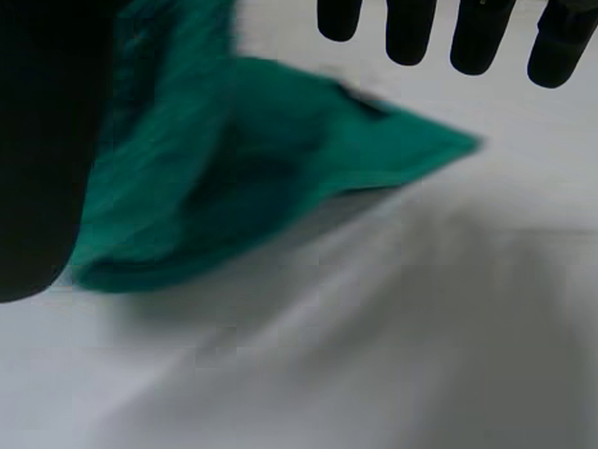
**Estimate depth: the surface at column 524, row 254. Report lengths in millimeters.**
Roughly 197 millimeters.

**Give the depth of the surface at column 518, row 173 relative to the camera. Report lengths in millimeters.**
It's 249 millimeters away.

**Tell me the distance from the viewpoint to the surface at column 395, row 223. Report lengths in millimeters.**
Maybe 216 millimeters.

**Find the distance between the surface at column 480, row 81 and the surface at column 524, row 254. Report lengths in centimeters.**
Looks like 19.8 centimeters.

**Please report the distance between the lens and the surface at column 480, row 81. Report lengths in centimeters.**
35.5 centimeters from the camera.

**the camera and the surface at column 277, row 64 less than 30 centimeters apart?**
no

